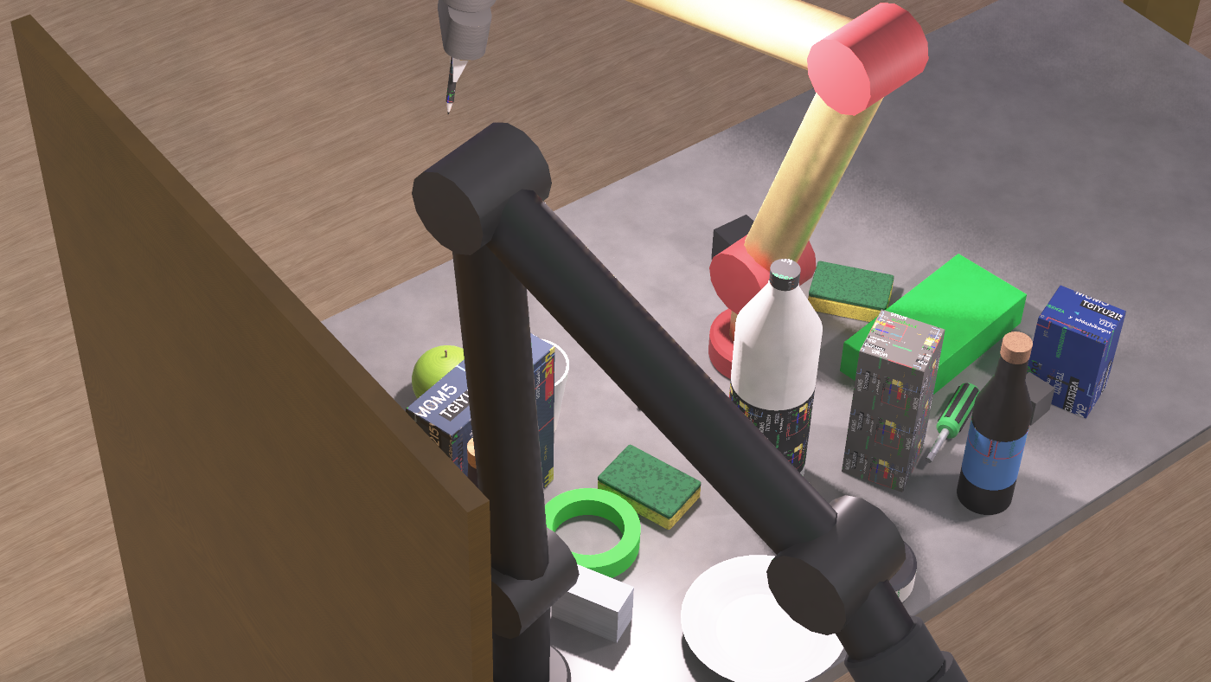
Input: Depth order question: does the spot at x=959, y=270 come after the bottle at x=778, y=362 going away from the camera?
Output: Yes
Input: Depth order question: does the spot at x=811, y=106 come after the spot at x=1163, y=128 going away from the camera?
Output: No
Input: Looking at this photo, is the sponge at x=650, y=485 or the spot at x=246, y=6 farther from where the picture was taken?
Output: The spot at x=246, y=6
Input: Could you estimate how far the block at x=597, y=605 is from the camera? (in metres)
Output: 2.17 meters
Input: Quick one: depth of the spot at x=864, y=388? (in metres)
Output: 2.27 meters
